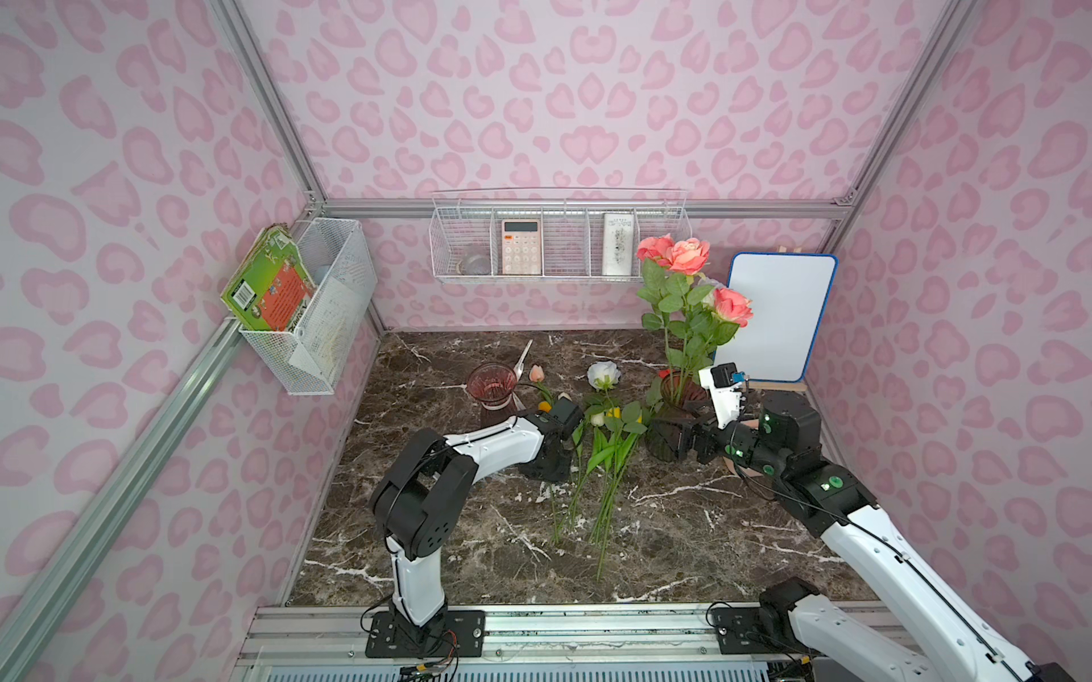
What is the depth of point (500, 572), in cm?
82.2
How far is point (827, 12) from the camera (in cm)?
72.7
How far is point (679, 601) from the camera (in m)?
0.786
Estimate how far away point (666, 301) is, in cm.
75.5
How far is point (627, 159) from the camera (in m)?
0.912
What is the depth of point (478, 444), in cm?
56.6
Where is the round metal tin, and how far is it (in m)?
(475, 265), 0.950 m
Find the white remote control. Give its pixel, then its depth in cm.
(618, 236), 93.8 cm
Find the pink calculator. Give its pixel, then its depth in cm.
(521, 238), 95.4 cm
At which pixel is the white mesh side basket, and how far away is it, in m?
(310, 358), 0.735 m
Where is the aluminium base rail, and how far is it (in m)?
(662, 634), 0.760 m
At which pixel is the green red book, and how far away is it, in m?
(269, 287), 0.728 m
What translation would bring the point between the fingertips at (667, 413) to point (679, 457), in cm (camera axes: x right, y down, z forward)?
-0.5, 5.5, -8.6
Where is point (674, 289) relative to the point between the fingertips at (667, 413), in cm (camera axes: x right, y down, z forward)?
1.6, -21.4, 2.1
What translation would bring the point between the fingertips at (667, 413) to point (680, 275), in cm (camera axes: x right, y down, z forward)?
2.0, -23.2, -0.5
